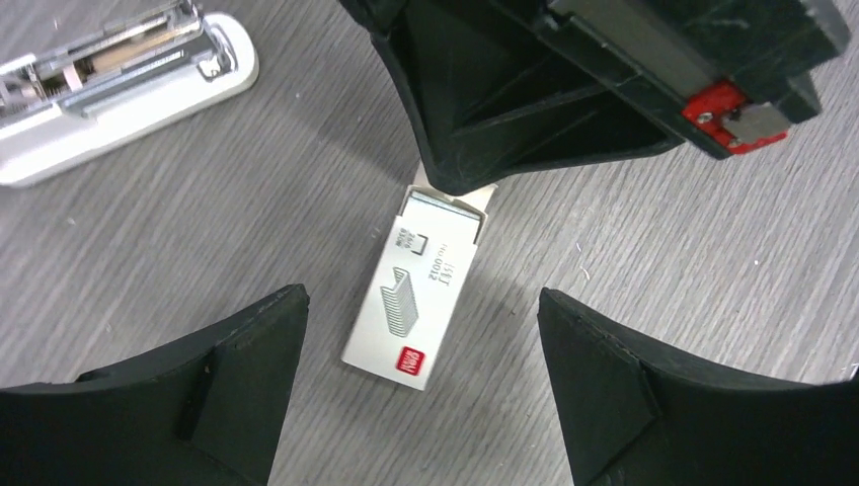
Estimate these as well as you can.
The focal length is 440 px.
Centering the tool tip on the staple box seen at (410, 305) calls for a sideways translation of 3 mm left.
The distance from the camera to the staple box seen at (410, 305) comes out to 154 mm.
